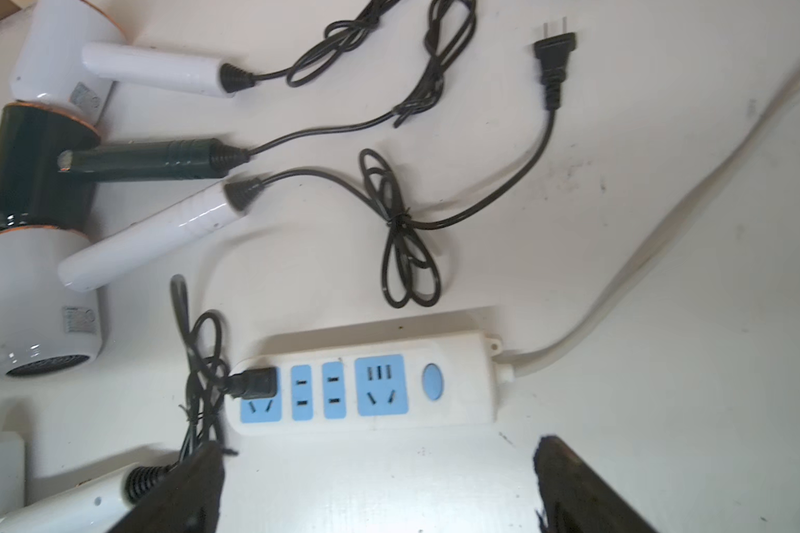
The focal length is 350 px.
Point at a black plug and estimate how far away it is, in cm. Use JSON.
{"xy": [256, 382], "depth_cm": 24.4}
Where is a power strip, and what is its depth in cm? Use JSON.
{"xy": [419, 382], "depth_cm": 22.1}
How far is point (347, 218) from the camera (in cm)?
29.0
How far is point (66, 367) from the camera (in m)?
0.34
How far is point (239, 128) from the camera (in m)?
0.34
